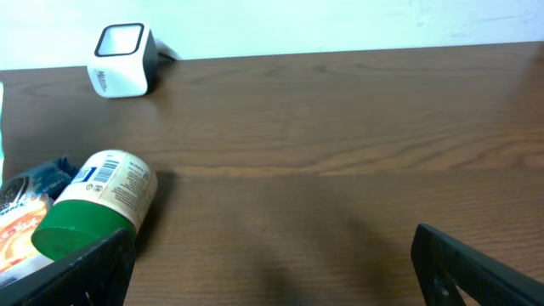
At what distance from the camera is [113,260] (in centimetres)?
8.2

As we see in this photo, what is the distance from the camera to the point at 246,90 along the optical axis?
0.446 meters

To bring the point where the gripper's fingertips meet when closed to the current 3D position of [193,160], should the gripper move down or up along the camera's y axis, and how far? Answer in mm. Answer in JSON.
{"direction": "up", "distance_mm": 25}

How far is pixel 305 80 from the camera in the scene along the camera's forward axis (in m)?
0.459

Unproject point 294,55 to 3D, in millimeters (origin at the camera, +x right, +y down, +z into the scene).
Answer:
(49, -189, 540)

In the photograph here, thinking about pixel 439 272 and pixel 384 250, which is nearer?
pixel 439 272

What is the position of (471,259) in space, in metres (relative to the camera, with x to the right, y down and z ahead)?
(0.052, 0.028, 0.070)

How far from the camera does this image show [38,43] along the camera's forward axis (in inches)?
21.44

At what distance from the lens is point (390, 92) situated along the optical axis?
1.356 ft

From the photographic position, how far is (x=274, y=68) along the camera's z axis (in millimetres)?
501

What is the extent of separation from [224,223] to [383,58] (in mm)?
432

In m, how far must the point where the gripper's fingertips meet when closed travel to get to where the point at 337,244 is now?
0.152

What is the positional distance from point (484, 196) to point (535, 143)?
4.80 inches

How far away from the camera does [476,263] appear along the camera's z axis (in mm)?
69

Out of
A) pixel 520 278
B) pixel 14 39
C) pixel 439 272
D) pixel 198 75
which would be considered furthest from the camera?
pixel 14 39

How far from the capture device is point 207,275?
21.6cm

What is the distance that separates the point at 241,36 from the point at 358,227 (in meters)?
0.427

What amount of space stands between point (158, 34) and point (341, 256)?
1.685 ft

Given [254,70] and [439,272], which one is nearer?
[439,272]

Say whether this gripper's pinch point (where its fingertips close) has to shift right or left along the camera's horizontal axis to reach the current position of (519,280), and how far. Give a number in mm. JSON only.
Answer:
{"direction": "right", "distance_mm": 56}

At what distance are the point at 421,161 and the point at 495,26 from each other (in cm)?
41.1

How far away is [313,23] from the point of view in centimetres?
51.0

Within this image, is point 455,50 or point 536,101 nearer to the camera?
point 536,101

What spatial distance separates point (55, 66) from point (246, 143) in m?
0.510

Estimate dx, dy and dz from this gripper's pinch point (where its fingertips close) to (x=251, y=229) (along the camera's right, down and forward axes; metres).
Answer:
(-0.016, 0.034, 0.150)

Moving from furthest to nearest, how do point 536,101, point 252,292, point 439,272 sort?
point 536,101 → point 252,292 → point 439,272

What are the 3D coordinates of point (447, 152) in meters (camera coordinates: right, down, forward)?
(0.199, 0.001, 0.306)
